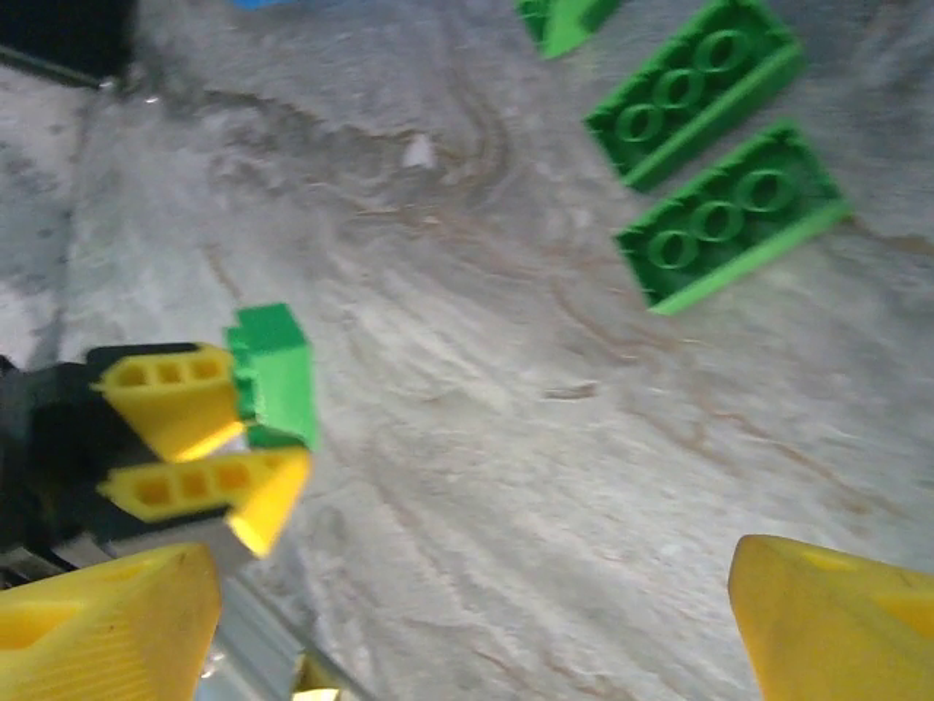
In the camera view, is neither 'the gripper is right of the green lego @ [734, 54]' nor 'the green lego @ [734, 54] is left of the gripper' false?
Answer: no
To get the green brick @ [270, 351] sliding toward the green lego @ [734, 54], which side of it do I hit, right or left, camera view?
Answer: left
